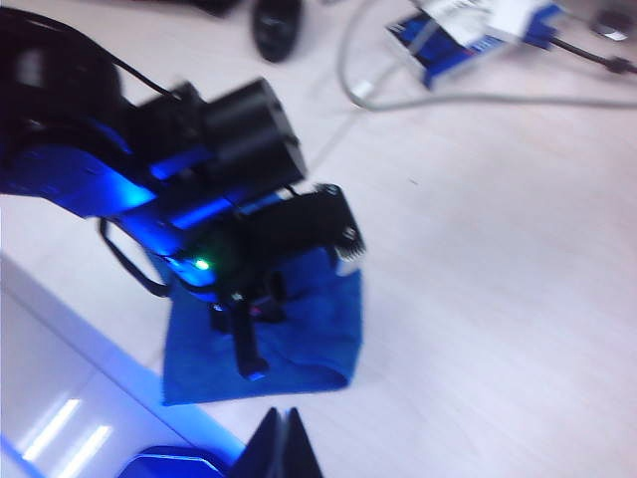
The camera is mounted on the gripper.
Now determine: the spot at [196, 114] or the rag at [314, 344], which is farther from the camera?
The rag at [314, 344]
Could you tell me how far apart the spot at [206, 328] and the rag at [314, 344] really are? [inches] Round it.
Around 4 in
How far back from the lens is the spot at [411, 83]? [inches] Round it.
Around 20 in
Given the spot at [206, 328] and the spot at [127, 137], return the one farther from the camera.
The spot at [206, 328]
Let me check the distance from the spot at [411, 83] to the spot at [196, 114]. [inches] Round it.
Around 14 in
Let me know the depth of the spot at [434, 143]. [inches] Round it.
Around 19 in
Range to the spot at [450, 261]? [inches] Round it.
Around 17 in
Quick one: depth of the spot at [168, 314]? [inches] Round it.
Around 16 in
